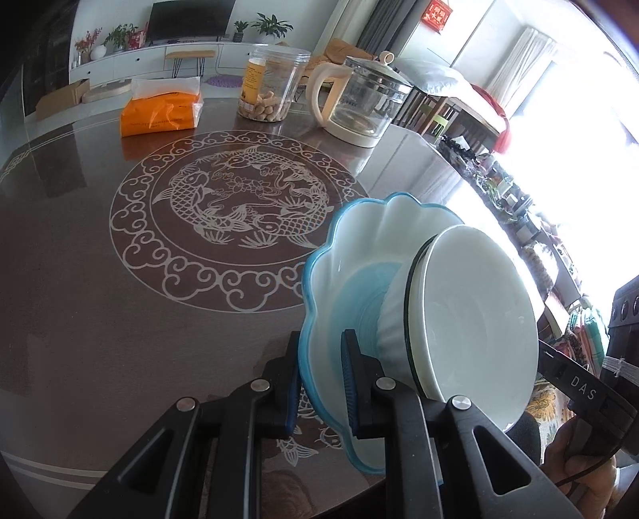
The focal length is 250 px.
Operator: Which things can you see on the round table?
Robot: Scalloped dish, white bowls, clear pitcher, jar, orange packet
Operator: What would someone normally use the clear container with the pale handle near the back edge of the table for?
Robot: It is normally used for holding and pouring drinks such as tea or hot water.
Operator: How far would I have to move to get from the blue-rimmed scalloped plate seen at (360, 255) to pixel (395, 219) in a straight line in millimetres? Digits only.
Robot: 35
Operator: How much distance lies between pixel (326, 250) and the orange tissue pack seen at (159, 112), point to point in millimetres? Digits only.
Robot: 404
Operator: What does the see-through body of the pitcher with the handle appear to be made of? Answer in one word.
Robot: Glass
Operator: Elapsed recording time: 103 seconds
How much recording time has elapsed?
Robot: The elapsed recording time is 103 seconds.
